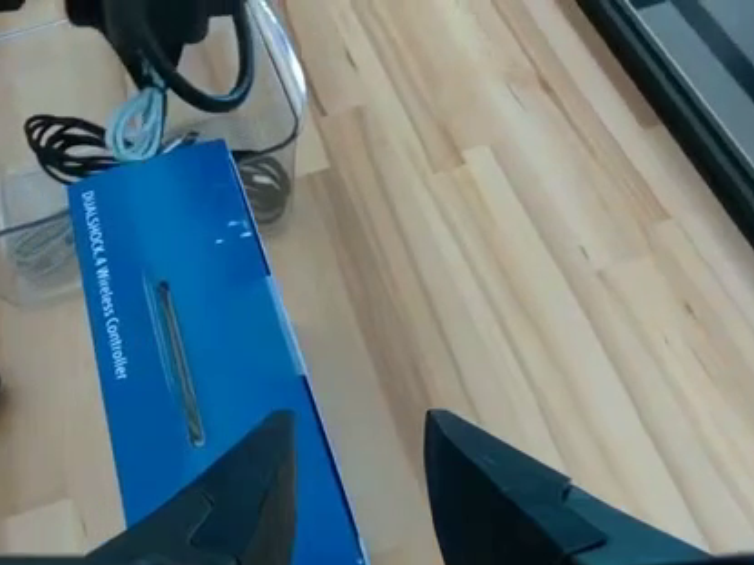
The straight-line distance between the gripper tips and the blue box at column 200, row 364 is 92 mm.
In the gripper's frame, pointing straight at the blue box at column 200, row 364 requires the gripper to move down.
